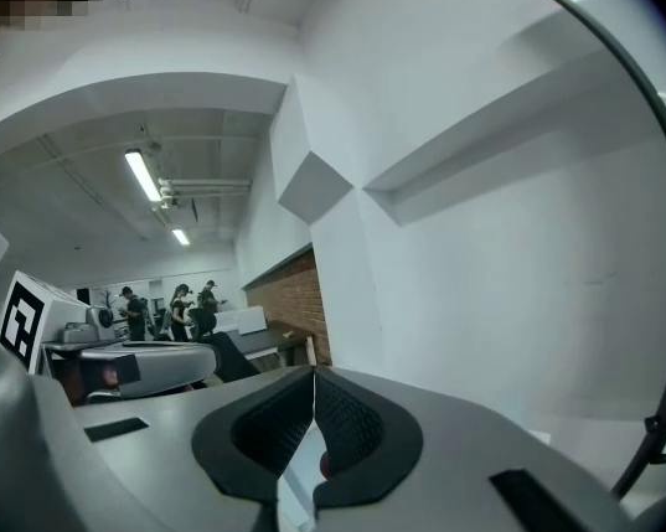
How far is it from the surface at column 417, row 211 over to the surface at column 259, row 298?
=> ~327.6 centimetres
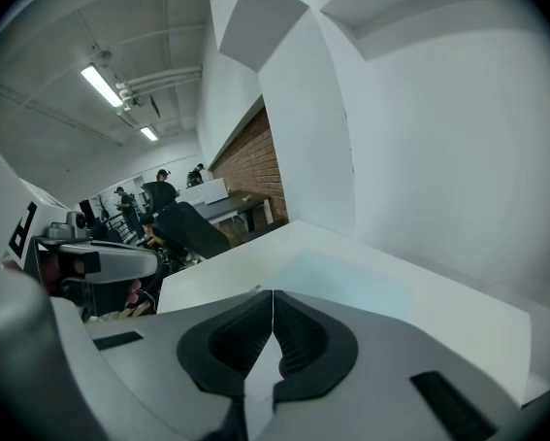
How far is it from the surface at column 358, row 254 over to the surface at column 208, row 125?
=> ~280.2 centimetres
